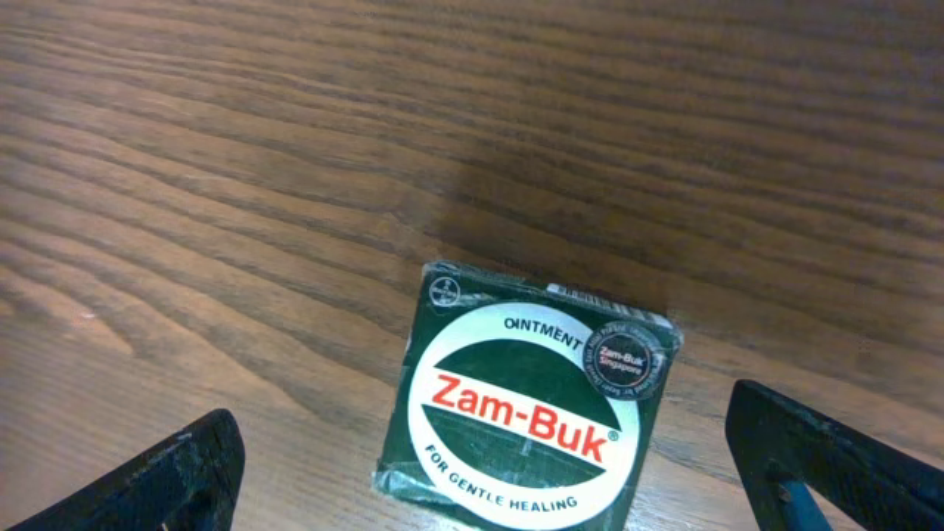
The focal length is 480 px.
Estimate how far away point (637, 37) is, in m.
0.130
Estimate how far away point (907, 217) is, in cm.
11.6
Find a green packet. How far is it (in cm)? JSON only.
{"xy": [539, 360], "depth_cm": 11.4}
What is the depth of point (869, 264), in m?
0.118
